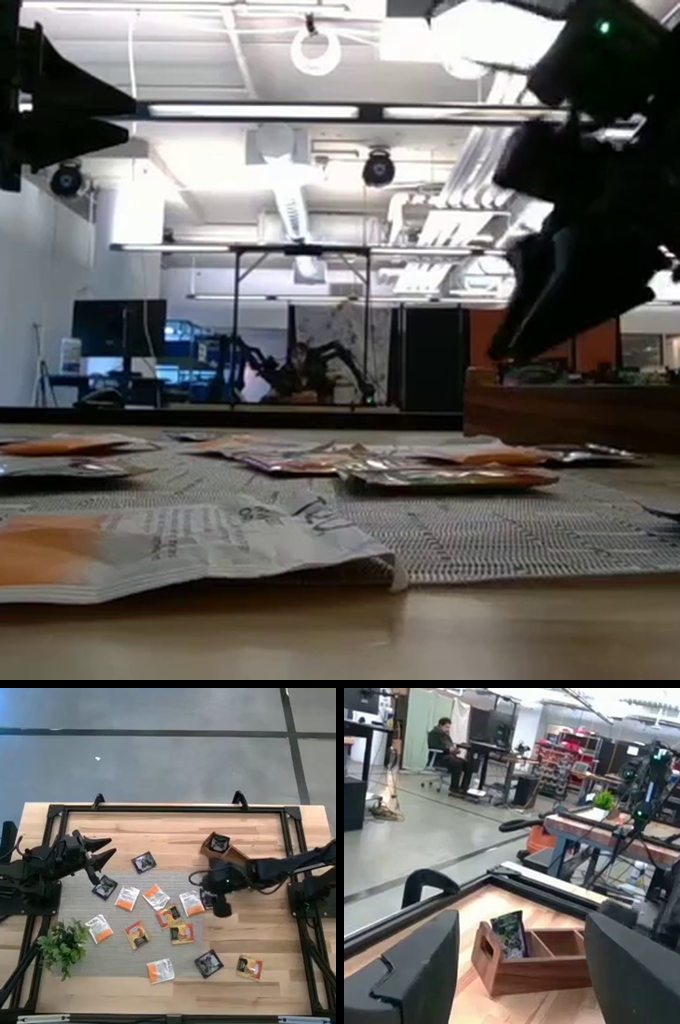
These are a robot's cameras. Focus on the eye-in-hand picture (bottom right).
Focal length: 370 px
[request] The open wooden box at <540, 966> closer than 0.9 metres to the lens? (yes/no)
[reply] yes
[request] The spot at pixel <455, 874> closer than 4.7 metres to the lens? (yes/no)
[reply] yes
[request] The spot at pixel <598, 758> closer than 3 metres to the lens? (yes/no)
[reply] no
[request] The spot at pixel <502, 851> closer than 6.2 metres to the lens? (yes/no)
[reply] yes
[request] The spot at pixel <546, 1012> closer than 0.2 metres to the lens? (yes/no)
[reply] no
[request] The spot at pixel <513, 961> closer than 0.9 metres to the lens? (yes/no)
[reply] yes
